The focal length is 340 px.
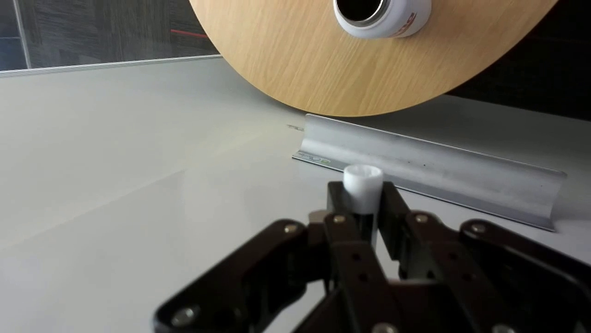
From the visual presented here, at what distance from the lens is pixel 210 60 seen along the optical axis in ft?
4.273

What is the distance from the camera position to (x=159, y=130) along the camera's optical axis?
0.568 meters

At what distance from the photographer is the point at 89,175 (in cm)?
40.3

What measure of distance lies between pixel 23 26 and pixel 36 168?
2969 millimetres

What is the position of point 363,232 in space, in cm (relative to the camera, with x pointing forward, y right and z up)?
(16.2, 3.1, -3.1)

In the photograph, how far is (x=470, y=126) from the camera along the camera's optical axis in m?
0.798

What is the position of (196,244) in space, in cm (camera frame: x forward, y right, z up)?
(28.0, -8.3, -6.4)

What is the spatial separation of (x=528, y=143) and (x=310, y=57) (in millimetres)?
499

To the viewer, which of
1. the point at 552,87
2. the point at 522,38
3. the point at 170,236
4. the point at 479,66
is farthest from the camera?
the point at 552,87

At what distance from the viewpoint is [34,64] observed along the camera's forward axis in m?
2.669

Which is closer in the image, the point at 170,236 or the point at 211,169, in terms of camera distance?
the point at 170,236

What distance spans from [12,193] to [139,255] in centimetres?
20.1

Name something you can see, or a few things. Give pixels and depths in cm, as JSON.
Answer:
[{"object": "white marker", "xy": [363, 185], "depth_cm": 15.5}]

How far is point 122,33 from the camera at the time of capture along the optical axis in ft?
6.799

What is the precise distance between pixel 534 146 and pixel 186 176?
701 millimetres

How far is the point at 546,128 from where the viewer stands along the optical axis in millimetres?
869

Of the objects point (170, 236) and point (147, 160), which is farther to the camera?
point (147, 160)

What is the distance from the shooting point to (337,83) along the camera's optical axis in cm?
66.7
